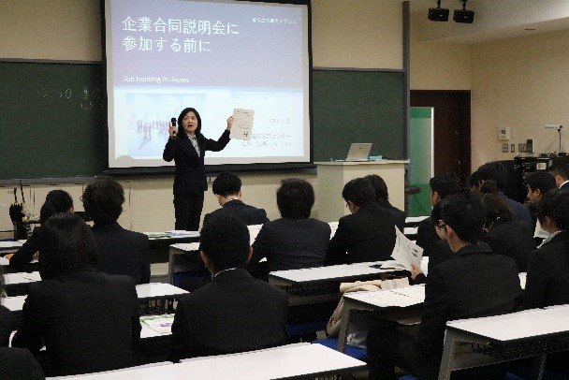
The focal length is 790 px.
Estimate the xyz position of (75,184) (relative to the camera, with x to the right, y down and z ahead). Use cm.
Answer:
(-209, -5, 786)

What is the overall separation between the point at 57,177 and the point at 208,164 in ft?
5.09

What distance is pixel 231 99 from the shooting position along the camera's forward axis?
848 centimetres

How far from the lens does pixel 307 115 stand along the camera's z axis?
8984mm

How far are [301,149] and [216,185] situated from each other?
373cm

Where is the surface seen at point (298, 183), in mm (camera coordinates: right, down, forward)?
(78, -35, 4500)

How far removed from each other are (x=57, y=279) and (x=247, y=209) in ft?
8.92

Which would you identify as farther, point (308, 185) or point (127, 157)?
point (127, 157)

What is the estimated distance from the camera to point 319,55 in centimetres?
918

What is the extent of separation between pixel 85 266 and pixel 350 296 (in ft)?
4.09

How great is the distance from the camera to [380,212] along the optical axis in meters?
4.71

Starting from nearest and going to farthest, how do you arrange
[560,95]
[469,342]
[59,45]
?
[469,342] → [59,45] → [560,95]

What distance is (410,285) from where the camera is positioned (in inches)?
148

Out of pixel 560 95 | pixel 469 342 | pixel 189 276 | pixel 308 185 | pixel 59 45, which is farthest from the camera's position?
pixel 560 95

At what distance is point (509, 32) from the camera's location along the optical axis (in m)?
10.3

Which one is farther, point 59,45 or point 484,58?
point 484,58

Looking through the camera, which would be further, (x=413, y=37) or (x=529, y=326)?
(x=413, y=37)

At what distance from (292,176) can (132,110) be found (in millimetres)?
2056

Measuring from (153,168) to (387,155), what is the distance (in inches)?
124

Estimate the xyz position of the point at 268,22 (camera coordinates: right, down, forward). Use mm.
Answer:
(-179, -1830, 8625)

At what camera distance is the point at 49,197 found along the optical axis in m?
4.73

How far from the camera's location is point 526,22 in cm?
944

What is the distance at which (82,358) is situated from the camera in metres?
2.59
